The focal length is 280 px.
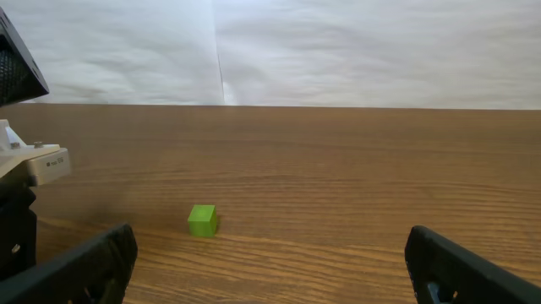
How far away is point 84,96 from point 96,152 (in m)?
0.312

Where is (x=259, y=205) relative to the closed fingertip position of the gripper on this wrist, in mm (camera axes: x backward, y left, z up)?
(-273, 13, -37)

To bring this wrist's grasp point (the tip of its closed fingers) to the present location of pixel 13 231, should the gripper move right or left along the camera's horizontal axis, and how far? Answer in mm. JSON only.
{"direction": "left", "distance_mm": 182}

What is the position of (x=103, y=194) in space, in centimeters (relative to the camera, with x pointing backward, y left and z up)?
(-40.8, 24.6, -5.9)

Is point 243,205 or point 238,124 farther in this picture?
point 238,124

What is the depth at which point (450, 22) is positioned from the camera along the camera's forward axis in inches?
20.00

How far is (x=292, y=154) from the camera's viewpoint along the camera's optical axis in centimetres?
47.8

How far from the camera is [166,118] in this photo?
628 millimetres

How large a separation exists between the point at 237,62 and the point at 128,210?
0.387 metres

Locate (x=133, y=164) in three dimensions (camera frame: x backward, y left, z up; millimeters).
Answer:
(-474, 234, -16)

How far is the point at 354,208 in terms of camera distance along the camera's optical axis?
358mm

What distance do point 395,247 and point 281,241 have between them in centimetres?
12.5

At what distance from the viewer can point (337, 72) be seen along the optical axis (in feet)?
1.931

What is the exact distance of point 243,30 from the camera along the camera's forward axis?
573mm

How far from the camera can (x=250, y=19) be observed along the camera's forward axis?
55.9cm

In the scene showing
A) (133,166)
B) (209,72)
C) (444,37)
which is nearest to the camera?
(133,166)

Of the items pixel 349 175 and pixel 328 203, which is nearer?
pixel 328 203

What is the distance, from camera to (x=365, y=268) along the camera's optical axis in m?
0.282

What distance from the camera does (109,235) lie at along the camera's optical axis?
0.284ft

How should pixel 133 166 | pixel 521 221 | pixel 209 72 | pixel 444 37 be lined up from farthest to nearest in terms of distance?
pixel 209 72 → pixel 444 37 → pixel 133 166 → pixel 521 221

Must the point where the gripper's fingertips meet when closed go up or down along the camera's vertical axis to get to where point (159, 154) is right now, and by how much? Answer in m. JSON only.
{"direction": "up", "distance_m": 0.032}

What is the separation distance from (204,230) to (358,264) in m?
0.175

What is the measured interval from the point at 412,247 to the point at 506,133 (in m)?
0.559

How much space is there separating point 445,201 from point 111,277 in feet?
1.284

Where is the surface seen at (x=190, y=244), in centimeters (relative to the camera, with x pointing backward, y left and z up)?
(-32.0, 9.1, -10.4)

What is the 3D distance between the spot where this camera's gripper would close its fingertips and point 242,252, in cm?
22.4

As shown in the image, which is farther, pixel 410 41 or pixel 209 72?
pixel 209 72
